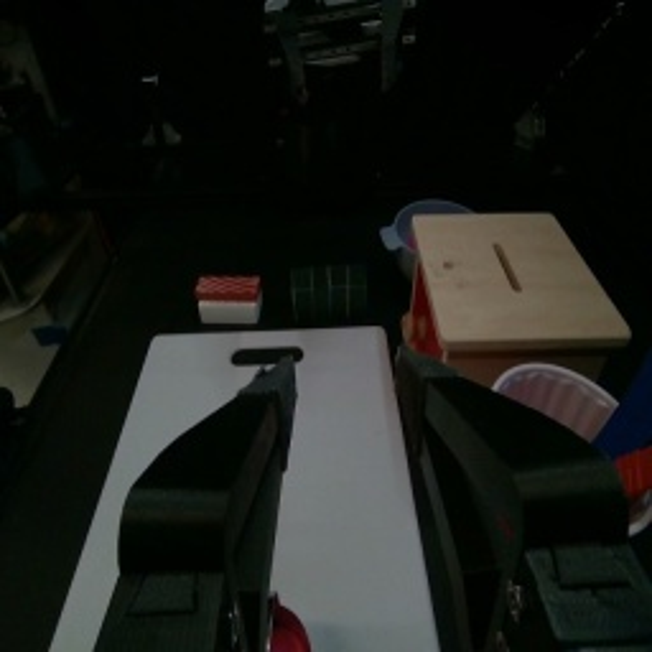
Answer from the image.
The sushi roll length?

8.6 centimetres

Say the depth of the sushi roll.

46.7 centimetres

